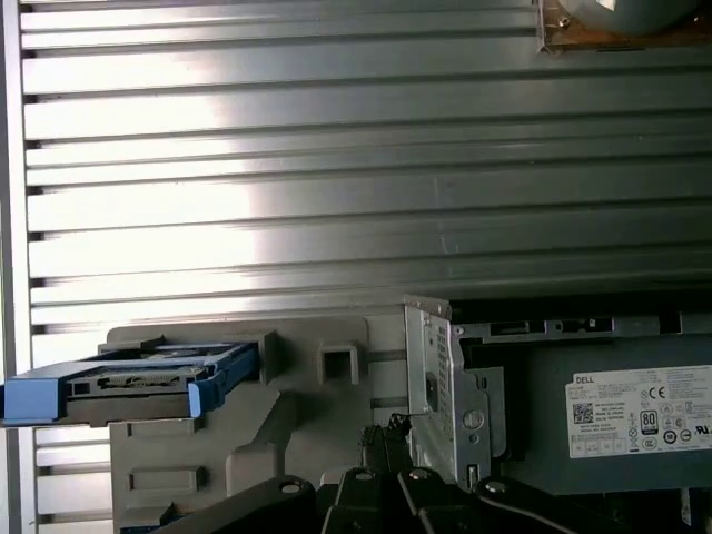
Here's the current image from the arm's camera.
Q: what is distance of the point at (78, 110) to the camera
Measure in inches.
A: approx. 14.8 in
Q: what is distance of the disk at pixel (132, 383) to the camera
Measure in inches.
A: approx. 8.6 in
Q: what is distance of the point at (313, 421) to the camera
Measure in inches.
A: approx. 14.4 in
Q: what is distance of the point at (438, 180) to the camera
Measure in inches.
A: approx. 15.0 in
